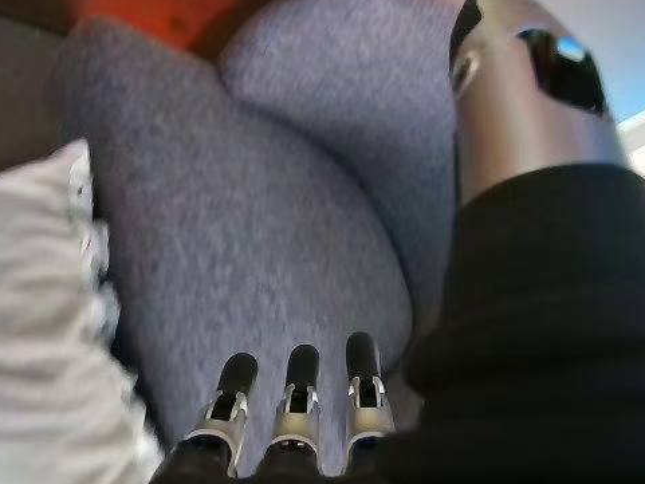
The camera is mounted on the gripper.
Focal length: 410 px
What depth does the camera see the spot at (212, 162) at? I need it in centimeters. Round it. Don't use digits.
fifty centimetres

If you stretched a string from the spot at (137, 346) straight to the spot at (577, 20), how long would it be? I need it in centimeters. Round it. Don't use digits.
ninety-nine centimetres

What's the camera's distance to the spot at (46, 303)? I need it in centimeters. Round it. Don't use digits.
thirty-four centimetres

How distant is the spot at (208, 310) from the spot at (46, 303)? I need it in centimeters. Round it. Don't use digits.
thirteen centimetres

